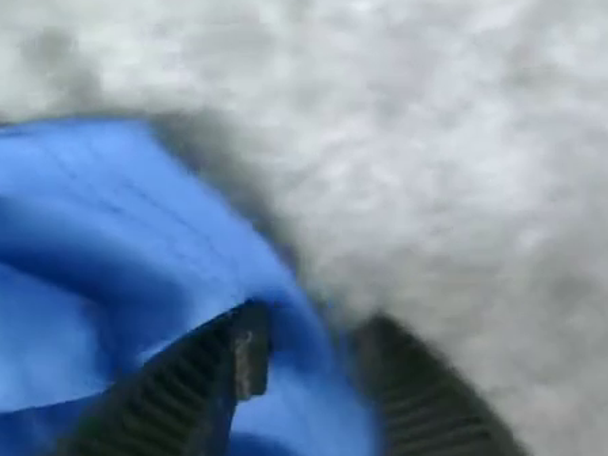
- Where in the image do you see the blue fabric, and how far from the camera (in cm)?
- [25, 247], 11.1 cm
